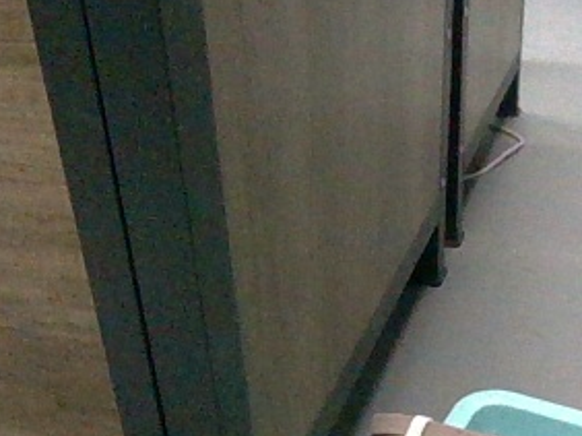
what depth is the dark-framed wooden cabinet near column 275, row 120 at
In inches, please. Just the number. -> 21.8
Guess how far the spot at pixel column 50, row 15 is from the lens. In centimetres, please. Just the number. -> 43.2
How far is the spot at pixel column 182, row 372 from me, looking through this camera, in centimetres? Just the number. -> 49.5
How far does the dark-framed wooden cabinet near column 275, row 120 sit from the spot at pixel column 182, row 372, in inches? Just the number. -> 6.8
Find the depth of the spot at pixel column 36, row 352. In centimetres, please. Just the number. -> 55.6
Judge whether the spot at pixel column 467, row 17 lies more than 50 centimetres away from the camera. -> yep
